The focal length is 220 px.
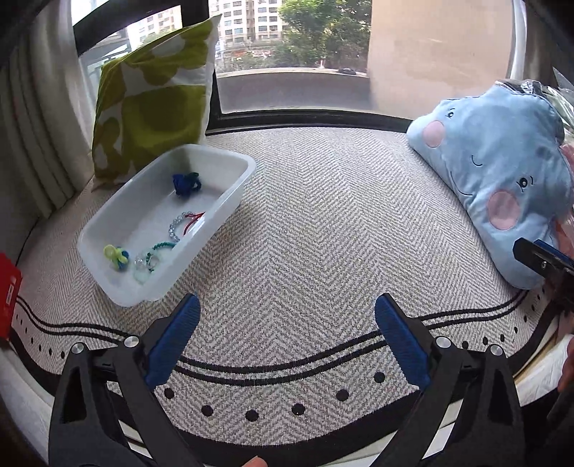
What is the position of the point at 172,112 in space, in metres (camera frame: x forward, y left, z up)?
(0.349, 0.228, 0.241)

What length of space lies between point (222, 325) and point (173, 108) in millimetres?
403

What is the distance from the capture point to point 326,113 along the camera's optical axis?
567mm

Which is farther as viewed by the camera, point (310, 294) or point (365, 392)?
point (310, 294)

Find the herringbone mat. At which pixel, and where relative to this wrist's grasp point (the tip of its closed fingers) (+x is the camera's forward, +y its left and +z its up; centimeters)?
(305, 223), offset (20.8, -2.9, 5.1)

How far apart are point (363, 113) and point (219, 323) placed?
661 mm

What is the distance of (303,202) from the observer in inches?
14.46

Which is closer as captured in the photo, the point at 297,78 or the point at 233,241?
the point at 233,241

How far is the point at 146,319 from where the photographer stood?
0.779ft

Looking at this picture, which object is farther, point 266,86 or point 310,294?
point 266,86

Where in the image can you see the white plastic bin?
(229, 200)

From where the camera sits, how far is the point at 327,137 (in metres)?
0.518

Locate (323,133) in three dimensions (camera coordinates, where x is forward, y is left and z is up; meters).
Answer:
(0.535, -0.097, 0.264)

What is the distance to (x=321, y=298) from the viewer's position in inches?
10.34

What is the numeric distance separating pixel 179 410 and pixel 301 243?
0.277 metres

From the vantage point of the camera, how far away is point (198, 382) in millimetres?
195

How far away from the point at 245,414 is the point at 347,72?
0.770 meters

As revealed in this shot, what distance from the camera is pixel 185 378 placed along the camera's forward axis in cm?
19.5

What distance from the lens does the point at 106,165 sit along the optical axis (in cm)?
38.9
